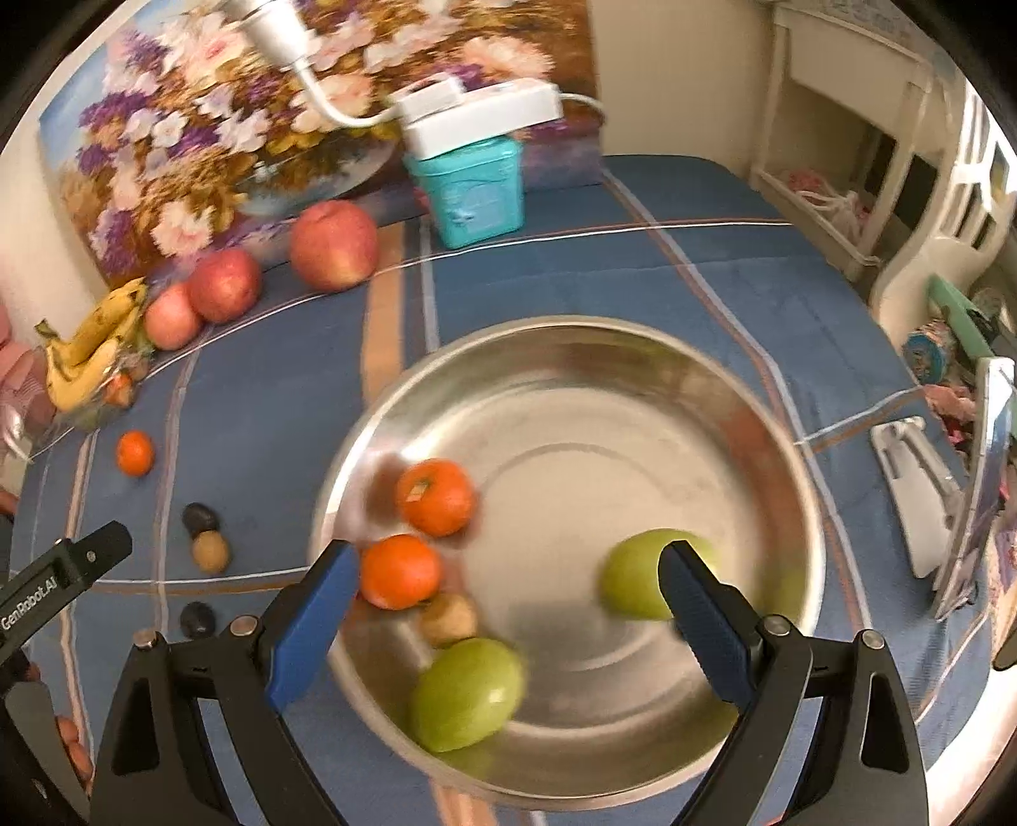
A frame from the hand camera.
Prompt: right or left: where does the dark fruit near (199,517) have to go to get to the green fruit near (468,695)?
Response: Right.

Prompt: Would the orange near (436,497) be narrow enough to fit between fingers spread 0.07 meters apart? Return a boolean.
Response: True

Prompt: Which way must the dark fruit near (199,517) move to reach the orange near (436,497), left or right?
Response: Right.

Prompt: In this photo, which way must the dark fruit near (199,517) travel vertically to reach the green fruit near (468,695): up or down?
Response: Down.

